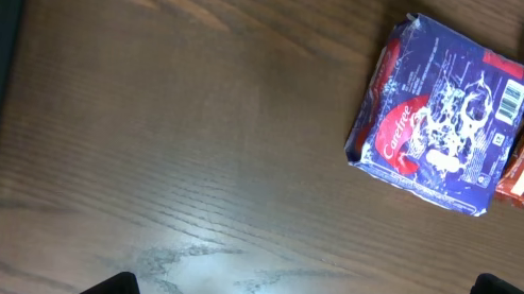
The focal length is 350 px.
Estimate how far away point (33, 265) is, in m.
0.29
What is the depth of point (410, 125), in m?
0.25
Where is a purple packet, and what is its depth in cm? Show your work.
Position in the image: (434, 132)
Endpoints: (410, 190), (471, 41)
Span in the image = √((471 - 410)² + (190 - 41)²) = 161 px
Physical span ≈ 12.3 cm
Depth = focal length · physical span / span in the image = 350 · 12.3 / 161 = 26.7 cm
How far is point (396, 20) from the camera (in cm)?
30.5
